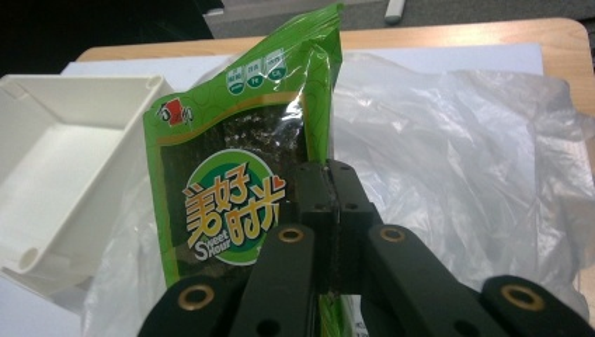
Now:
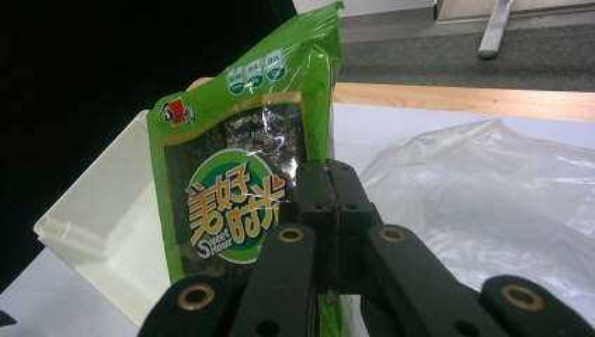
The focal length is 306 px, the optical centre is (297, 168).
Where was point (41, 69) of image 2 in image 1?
out of view
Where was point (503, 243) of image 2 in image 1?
hidden
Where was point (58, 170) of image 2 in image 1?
out of view
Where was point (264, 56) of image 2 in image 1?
moved
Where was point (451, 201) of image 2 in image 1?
hidden
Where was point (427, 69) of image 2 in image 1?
hidden
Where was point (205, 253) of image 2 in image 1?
moved
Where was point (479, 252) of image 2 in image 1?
hidden
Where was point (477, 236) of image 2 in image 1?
hidden
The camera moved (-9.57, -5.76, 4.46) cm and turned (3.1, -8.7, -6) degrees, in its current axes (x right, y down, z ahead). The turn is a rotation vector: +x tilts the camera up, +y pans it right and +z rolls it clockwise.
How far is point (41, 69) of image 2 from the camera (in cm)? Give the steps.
Same point in image 1: out of view, so can't triangulate
Estimated depth ≈ 85.3 cm
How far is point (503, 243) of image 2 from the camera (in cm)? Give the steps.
Same point in image 1: hidden, so can't triangulate
Estimated depth ≈ 23.6 cm
